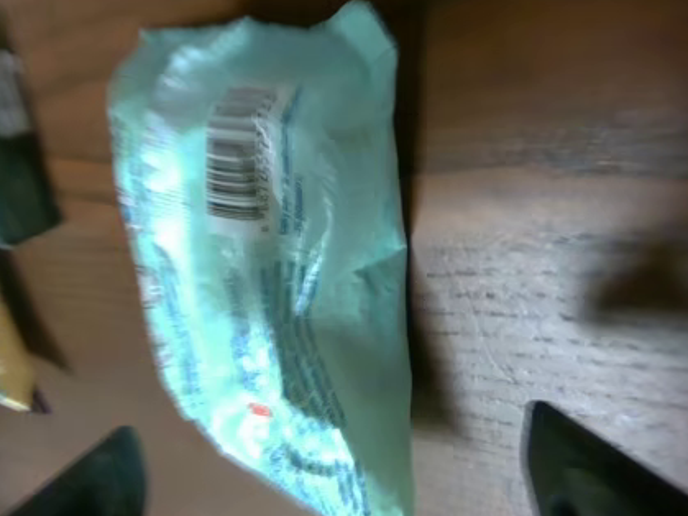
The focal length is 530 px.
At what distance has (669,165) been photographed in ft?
0.29

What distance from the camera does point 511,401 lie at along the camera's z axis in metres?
0.12

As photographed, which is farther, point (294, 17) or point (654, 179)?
point (294, 17)

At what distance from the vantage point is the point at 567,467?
76 millimetres

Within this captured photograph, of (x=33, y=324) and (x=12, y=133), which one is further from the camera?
(x=33, y=324)

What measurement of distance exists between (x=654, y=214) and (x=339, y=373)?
0.201ft

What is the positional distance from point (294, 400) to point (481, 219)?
0.168ft

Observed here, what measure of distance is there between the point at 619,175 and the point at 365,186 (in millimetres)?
43

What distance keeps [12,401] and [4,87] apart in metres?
0.15

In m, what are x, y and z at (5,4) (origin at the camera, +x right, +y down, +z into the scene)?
(-0.103, -0.078, 0.157)

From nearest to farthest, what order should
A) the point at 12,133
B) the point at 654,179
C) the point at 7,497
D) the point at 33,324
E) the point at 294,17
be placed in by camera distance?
the point at 654,179, the point at 294,17, the point at 12,133, the point at 33,324, the point at 7,497

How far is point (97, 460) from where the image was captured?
0.08m

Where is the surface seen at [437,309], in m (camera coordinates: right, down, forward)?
(0.021, 0.012, 0.124)

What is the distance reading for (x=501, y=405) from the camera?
12.6cm

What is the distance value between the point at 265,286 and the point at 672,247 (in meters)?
0.07

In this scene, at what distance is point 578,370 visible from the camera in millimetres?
112

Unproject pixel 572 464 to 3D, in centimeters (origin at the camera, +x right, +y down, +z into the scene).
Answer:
(3.2, 2.9, 7.5)

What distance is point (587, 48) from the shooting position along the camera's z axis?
0.284 ft

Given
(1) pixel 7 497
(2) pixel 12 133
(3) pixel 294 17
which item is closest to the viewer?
(3) pixel 294 17

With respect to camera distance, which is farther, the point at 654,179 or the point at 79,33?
the point at 79,33

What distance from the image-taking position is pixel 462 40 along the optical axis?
9.5cm

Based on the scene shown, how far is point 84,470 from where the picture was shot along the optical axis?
2.89 inches

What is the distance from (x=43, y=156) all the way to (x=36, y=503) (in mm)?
151
